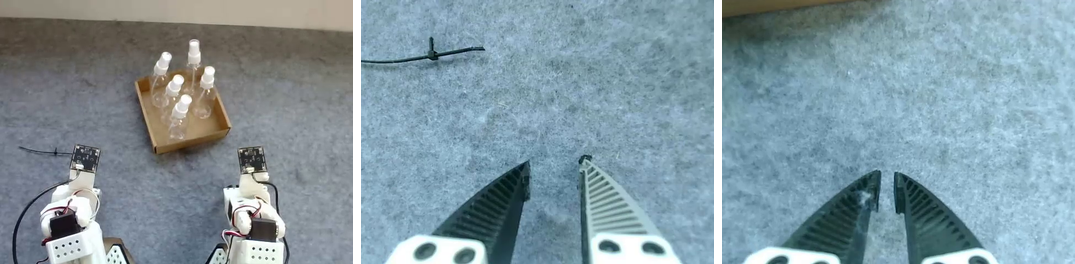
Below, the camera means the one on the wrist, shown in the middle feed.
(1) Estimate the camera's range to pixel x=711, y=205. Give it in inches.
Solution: I'd say 4.5 inches.
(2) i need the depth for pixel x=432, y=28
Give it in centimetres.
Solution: Close to 15.5 centimetres.
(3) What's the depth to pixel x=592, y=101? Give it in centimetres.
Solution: It's roughly 12.9 centimetres from the lens.
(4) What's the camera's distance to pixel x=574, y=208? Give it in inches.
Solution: Estimated at 5.1 inches.
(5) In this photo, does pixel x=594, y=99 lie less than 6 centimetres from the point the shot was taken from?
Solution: no
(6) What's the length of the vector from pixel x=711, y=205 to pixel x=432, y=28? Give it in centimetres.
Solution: I'd say 18.0 centimetres.
